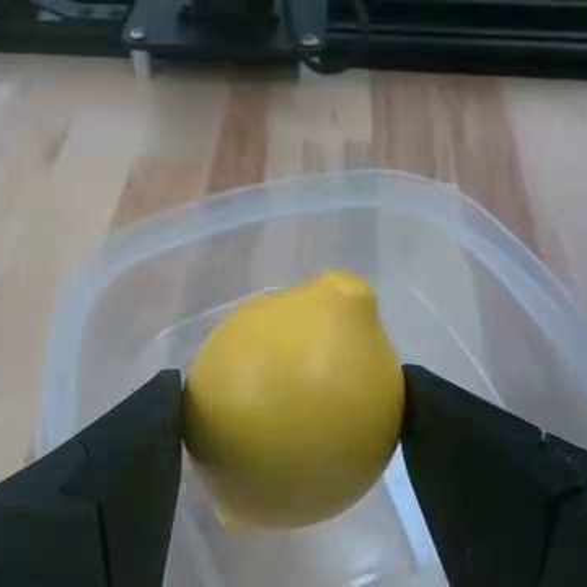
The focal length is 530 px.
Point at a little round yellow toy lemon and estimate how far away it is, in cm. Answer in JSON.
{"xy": [294, 397], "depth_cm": 9.1}
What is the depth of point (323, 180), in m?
0.216
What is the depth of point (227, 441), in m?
0.095
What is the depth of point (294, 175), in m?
0.281
